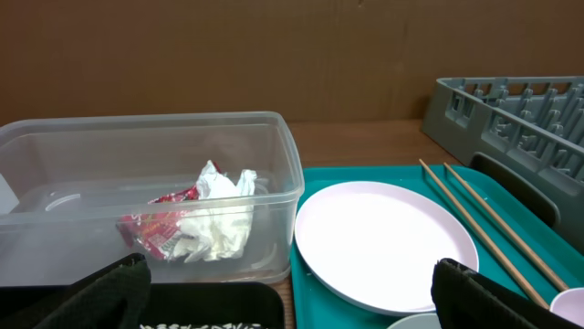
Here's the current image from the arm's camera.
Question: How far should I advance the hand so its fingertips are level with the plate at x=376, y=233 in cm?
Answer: 19.6 cm or so.

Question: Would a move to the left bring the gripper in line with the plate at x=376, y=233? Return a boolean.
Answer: False

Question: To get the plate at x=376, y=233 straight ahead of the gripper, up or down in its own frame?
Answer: Move the gripper down.

